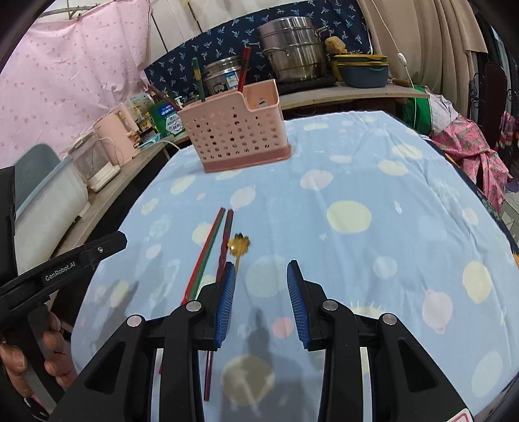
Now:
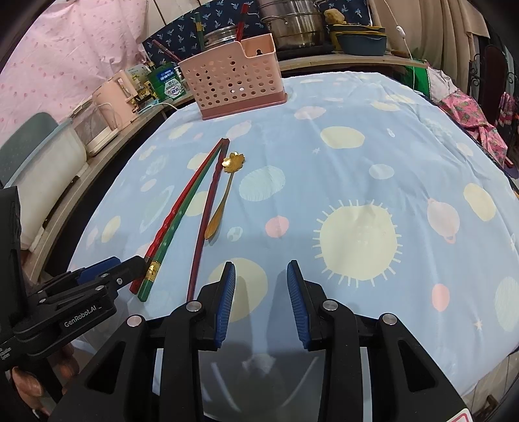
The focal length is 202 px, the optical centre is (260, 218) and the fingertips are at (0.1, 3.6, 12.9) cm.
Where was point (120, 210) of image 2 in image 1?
[125, 275]
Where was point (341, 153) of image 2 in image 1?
[347, 239]
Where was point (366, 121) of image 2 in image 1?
[373, 192]
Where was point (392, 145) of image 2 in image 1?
[399, 225]
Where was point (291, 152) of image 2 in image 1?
[297, 238]
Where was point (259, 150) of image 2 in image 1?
[264, 230]
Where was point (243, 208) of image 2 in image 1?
[250, 301]
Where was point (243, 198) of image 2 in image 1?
[250, 292]
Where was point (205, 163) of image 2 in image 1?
[209, 239]
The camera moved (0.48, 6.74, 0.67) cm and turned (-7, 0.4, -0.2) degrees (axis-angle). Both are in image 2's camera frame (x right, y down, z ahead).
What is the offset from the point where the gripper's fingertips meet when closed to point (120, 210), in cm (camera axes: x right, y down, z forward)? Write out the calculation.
Match in image 1: (125, 275)
Lens distortion: too large to triangulate
Estimated depth ≈ 25.6 cm
Right of the camera ≈ -21.7 cm
Down from the camera ≈ -1.2 cm
From the fingertips = (right, down, depth) - fingertips = (-21.7, -1.2, 25.6) - (0.1, 3.6, 12.9) = (-21.8, -4.8, 12.7) cm
Is that point where the fingertips would close? no
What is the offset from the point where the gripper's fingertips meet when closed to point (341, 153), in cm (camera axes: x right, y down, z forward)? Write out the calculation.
Match in image 1: (347, 239)
Lens distortion: too large to triangulate
Estimated depth ≈ 19.1 cm
Right of the camera ≈ 8.4 cm
Down from the camera ≈ -6.8 cm
From the fingertips = (right, down, depth) - fingertips = (8.4, -6.8, 19.1) - (0.1, 3.6, 12.9) = (8.3, -10.4, 6.2) cm
Is that point where the fingertips would close? no
